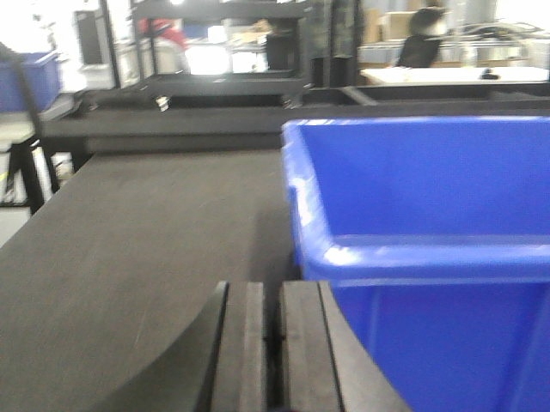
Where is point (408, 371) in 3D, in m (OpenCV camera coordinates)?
(0.094, 0.121, 0.283)

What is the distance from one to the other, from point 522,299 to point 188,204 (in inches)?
22.08

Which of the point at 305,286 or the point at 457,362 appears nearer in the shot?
the point at 305,286

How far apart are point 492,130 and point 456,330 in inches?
13.83

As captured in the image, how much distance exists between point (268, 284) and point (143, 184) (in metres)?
0.406

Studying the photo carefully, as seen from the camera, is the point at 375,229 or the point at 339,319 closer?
the point at 339,319

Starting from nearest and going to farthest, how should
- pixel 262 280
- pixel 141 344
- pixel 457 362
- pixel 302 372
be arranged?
pixel 302 372 < pixel 457 362 < pixel 141 344 < pixel 262 280

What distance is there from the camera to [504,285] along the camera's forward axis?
0.251 meters

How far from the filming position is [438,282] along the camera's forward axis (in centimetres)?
24.6

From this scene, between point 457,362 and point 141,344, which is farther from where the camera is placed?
point 141,344

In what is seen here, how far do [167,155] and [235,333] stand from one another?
927 mm

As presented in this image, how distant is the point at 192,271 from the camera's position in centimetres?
54.3

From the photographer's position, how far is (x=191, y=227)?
65.6 cm

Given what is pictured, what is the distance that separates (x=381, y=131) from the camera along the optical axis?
538mm

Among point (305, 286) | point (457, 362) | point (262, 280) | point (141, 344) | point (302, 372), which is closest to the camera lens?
point (302, 372)

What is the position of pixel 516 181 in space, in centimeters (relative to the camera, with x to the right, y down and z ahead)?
(32.7, -0.8, 55.9)

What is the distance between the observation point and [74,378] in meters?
0.387

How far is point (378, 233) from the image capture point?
58.0 centimetres

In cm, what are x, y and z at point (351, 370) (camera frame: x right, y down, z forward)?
(1.6, 3.4, 7.9)

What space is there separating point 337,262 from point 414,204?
1.189ft

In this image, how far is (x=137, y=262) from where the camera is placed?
567mm

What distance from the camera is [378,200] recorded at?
1.853 feet

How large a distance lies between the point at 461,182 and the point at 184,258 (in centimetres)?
37.9
